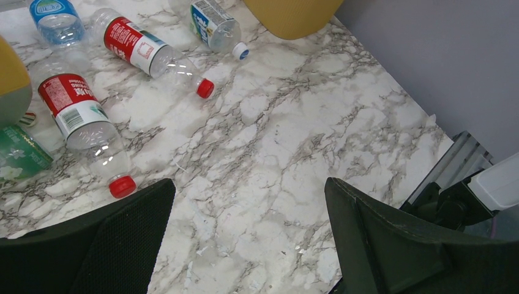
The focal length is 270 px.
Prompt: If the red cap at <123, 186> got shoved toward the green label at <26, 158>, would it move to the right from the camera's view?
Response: no

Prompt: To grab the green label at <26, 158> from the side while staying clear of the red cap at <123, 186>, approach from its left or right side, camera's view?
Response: left

